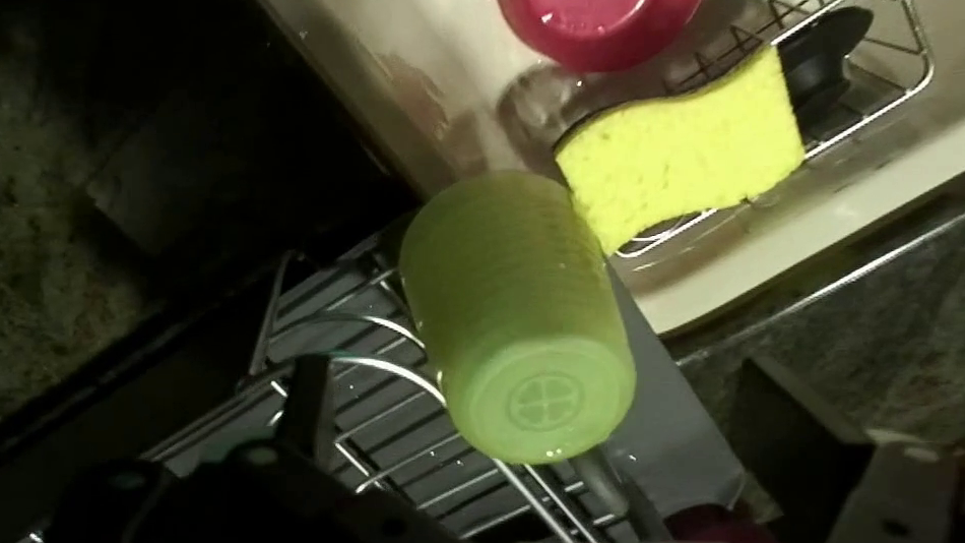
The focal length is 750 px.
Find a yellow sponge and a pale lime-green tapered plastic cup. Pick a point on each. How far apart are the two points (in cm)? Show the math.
Yellow sponge: pixel (670, 158), depth ≈ 38.9 cm
Pale lime-green tapered plastic cup: pixel (512, 302), depth ≈ 21.6 cm
Difference in the image plane ≈ 13.5 cm
Depth difference = 38.9 - 21.6 = 17.3 cm
Straight-line distance = √(difference in the image plane² + depth difference²) = √(13.5² + 17.3²) = 21.9 cm
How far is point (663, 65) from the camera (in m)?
0.490
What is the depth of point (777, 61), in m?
0.364
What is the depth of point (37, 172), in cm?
34.4
